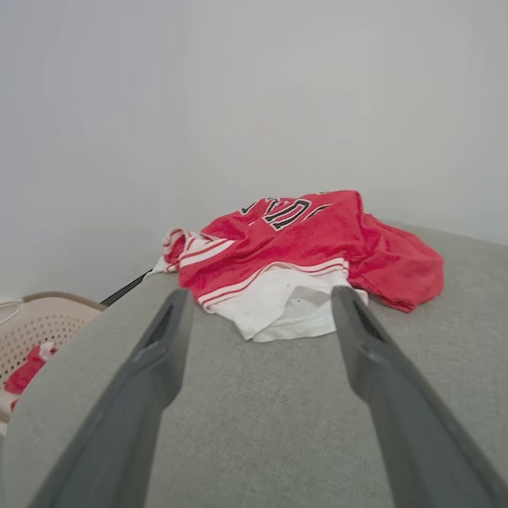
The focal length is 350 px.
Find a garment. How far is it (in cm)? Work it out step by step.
Position in the image: (307, 256)
Edges: (179, 280), (436, 251)
Apparent span = √((436 - 179)² + (280 - 251)²) = 259 px
Physical span ≈ 28.9 cm
Distance from the camera = focal length · physical span / apparent span = 350 · 28.9 / 259 = 39.1 cm
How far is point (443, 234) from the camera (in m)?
0.516
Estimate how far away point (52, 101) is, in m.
0.660
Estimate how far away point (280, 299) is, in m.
0.322
